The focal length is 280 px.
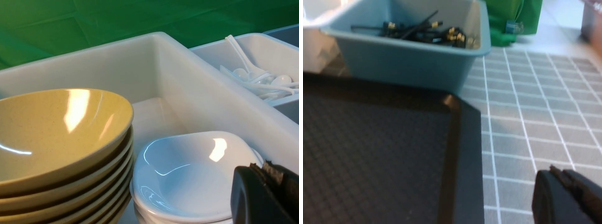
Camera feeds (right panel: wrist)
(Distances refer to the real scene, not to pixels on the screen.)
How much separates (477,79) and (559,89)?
0.466 feet

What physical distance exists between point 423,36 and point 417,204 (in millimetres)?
382

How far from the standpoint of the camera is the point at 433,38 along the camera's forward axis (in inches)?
21.88

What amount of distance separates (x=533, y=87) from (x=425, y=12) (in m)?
0.296

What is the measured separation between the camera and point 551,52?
0.625m

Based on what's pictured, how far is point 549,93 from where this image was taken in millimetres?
467

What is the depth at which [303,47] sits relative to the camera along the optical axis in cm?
39.5

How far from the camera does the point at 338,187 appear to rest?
0.264 metres

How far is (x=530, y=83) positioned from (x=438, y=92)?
174mm

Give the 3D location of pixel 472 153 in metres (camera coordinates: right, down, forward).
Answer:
(0.021, 0.042, 0.285)

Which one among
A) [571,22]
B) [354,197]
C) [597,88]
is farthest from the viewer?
[571,22]

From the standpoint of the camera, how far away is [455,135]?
326mm

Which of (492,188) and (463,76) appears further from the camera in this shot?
(463,76)

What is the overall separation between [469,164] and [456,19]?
43.1 cm

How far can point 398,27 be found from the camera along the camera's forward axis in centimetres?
55.1

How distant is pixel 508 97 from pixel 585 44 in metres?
0.374

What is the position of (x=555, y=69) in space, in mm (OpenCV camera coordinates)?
(200, -83, 551)

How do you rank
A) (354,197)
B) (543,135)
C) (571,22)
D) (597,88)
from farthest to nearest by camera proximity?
(571,22) → (597,88) → (543,135) → (354,197)

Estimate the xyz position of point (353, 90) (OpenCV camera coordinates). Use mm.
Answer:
(-140, -31, 403)

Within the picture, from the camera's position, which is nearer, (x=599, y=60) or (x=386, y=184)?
(x=386, y=184)

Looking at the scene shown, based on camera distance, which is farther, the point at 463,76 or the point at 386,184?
the point at 463,76

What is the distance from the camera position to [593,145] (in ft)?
1.197

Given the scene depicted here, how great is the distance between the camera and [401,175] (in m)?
0.283
